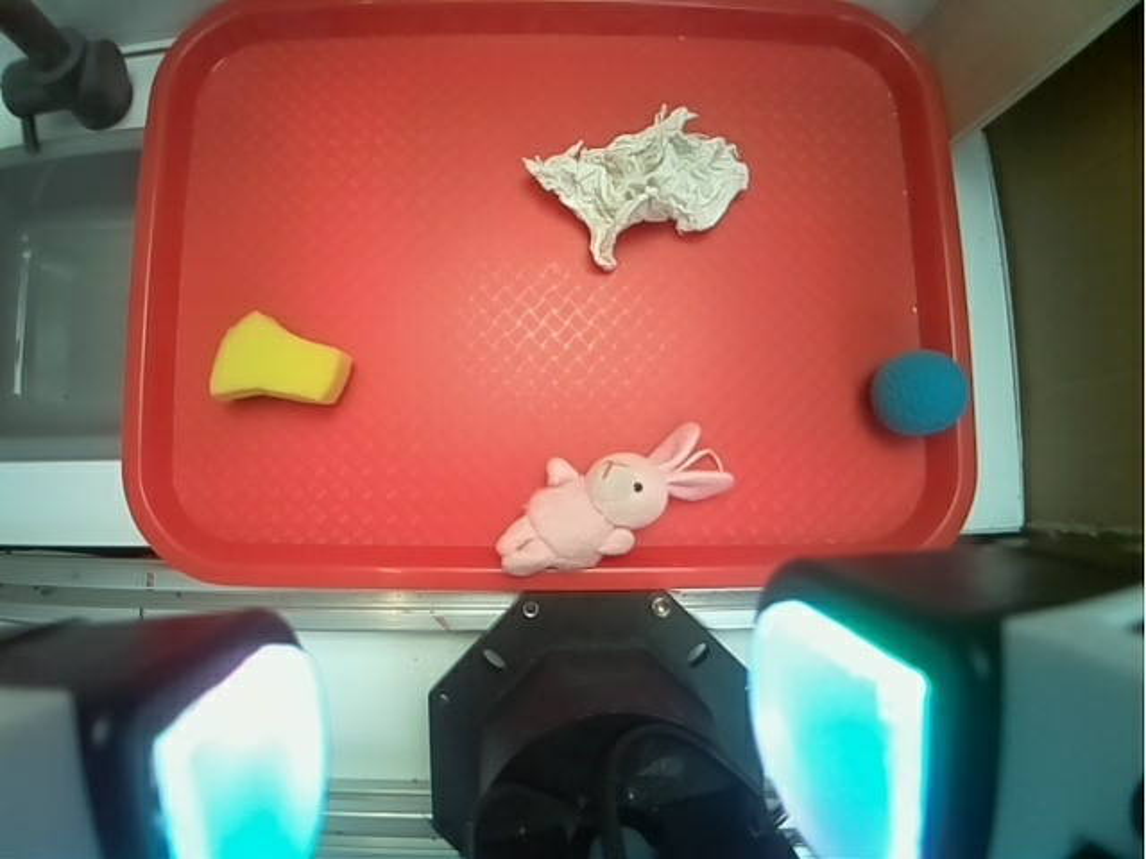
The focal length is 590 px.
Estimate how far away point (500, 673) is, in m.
0.267
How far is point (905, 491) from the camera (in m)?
0.287
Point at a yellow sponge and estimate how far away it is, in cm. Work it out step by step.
Position in the image: (282, 360)
Edges: (215, 354), (350, 362)
Apparent span = √((350 − 215)² + (362 − 354)²) = 135 px
Physical span ≈ 6.0 cm
Depth = focal length × physical span ÷ apparent span = 590 × 6.0 ÷ 135 = 26.2 cm
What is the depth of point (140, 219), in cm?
27.8
